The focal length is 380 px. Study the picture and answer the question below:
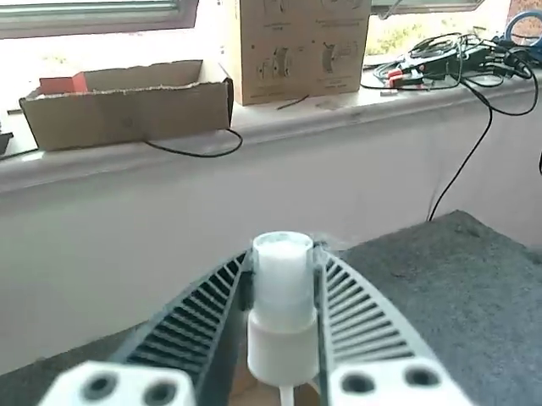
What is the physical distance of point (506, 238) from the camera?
69.9 centimetres

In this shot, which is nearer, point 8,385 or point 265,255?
point 265,255

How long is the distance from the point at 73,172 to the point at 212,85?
0.538ft

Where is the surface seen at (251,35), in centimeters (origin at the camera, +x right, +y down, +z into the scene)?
(-2.2, -19.4, 44.5)

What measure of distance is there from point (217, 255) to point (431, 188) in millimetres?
409

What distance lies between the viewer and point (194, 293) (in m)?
0.112

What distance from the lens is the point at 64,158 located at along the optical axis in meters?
0.365

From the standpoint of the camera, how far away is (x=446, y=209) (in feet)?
2.373

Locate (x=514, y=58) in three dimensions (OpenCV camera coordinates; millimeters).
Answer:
(393, -231, 616)

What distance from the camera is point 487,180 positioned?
2.407 feet

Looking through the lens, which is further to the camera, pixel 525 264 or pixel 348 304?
pixel 525 264

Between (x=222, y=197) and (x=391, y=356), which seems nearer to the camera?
(x=391, y=356)

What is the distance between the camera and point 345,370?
0.077 m

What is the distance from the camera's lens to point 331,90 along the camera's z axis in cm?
52.0

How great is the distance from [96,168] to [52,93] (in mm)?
98

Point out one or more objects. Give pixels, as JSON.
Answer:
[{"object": "window sill", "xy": [339, 111]}]

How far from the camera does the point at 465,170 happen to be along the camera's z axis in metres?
0.692

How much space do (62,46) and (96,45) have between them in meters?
0.058
